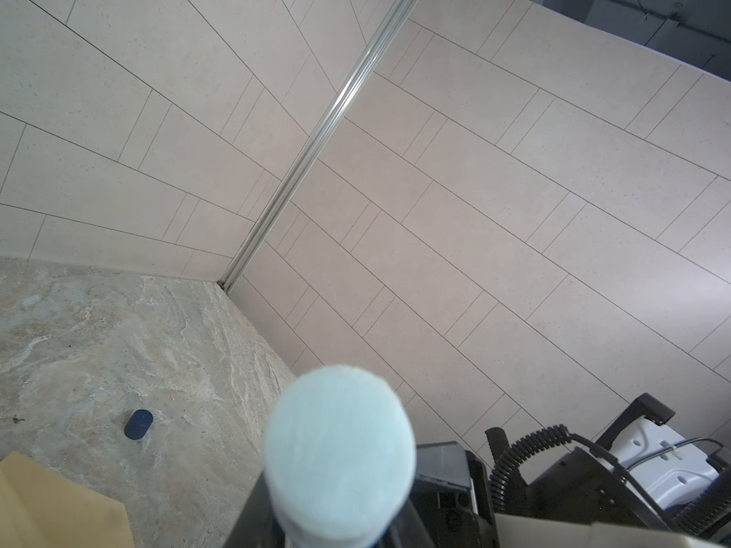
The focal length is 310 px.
estimated depth of the small dark blue cap seen at (139,423): 338 millimetres
far object the mustard-tan envelope seen at (11,508) vs point (611,157): point (611,157)
camera-to-point (70,307) distance: 419 millimetres
point (492,350) range from camera: 704 millimetres
depth to point (624,494): 181 millimetres
estimated depth of point (651,361): 640 millimetres
measured depth of point (359,324): 781 millimetres
